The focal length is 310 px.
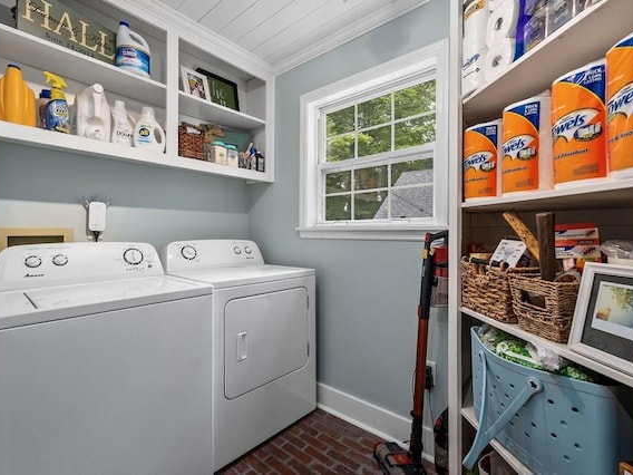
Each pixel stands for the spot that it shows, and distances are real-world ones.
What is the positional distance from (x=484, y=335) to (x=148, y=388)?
1.35 meters

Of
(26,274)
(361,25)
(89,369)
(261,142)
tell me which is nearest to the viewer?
(89,369)

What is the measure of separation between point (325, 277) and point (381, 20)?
162 centimetres

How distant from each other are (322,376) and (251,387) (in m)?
0.66

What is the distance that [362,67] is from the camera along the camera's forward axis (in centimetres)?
199

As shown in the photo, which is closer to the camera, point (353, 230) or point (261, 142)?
point (353, 230)

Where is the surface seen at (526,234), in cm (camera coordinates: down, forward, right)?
(-1, 103, 68)

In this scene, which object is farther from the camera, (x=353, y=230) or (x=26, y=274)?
(x=353, y=230)

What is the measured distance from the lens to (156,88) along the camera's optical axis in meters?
1.85

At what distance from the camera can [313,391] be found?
215cm

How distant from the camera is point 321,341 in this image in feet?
7.30

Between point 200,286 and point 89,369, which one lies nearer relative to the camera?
point 89,369

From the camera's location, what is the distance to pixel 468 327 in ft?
4.41

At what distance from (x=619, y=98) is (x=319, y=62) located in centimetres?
188

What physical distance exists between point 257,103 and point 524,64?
2024 mm

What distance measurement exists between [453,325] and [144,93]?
6.97 feet

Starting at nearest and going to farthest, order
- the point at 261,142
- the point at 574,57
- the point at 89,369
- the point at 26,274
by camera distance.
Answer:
the point at 574,57
the point at 89,369
the point at 26,274
the point at 261,142

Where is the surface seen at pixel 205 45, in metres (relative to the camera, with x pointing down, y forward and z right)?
(-1.25, 2.03, -0.73)

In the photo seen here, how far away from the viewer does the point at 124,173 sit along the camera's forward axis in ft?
6.46

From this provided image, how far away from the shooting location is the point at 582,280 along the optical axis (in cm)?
81

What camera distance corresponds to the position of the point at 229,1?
68.5 inches

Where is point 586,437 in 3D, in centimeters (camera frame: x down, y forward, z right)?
(48, 77, 64)

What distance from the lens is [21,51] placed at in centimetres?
149
